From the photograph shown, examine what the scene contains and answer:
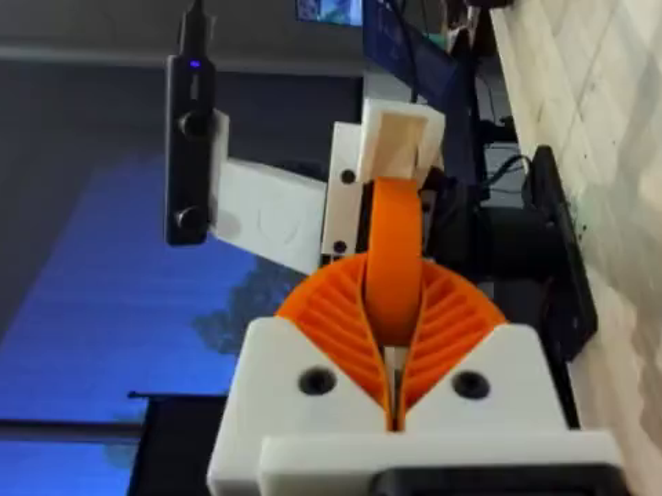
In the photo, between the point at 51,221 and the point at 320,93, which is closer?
the point at 51,221

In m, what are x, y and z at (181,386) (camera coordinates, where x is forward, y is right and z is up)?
(2.420, -0.686, -0.642)

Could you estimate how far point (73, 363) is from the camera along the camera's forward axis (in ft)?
8.212

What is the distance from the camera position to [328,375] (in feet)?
0.379

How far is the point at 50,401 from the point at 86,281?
0.583m

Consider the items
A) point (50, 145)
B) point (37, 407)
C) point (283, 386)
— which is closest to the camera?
point (283, 386)

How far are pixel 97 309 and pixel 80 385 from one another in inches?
14.37

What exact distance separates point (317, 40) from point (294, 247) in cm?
318.7

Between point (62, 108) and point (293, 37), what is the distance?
144.6 centimetres

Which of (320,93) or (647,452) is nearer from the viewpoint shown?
(647,452)

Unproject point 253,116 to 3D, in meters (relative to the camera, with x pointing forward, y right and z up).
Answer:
(3.205, -0.481, 0.826)

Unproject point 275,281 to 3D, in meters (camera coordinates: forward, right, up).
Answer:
(2.635, -0.282, -0.174)

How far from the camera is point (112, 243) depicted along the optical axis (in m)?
2.758

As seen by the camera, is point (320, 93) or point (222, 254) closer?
point (222, 254)

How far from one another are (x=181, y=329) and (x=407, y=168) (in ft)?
8.096

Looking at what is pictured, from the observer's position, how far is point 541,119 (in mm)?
502

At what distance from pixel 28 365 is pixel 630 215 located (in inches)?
109.53

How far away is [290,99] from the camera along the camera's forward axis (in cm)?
324.5

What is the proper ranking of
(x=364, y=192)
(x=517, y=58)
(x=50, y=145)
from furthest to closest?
(x=50, y=145)
(x=517, y=58)
(x=364, y=192)

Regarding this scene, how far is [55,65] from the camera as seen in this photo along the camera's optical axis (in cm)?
331.1

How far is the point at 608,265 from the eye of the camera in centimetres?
34.4

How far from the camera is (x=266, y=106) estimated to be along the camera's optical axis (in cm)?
323.2

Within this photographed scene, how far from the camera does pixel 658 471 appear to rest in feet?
0.903
